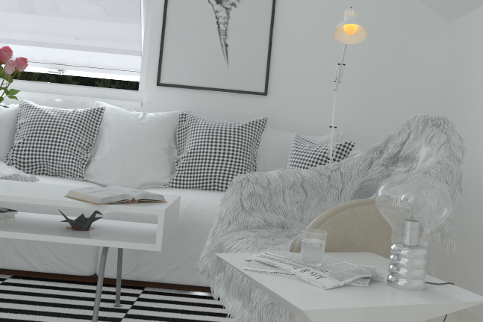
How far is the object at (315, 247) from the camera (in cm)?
170.8
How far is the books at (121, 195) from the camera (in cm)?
268.3
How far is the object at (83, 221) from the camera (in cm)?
272.1
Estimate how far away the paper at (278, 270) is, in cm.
170.7
